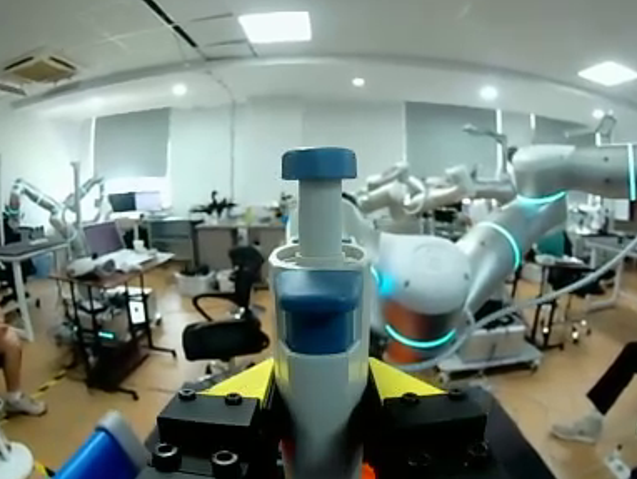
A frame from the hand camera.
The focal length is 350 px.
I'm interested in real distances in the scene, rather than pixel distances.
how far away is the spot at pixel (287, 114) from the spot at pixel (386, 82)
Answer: Between the spot at pixel (386, 82) and the spot at pixel (287, 114), the distance is 1.6m.
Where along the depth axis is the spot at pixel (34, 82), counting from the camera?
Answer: The camera sees the spot at pixel (34, 82) at a depth of 2.9m.
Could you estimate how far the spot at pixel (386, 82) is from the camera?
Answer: The spot at pixel (386, 82) appears at a camera distance of 4.1m.
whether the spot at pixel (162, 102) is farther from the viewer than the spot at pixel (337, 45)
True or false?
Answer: True
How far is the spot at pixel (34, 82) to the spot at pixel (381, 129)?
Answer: The distance of the spot at pixel (34, 82) from the spot at pixel (381, 129) is about 4.9m.
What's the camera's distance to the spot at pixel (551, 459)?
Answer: The distance from the camera to the spot at pixel (551, 459) is 1.2m.
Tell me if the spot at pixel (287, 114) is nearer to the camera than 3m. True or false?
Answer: False
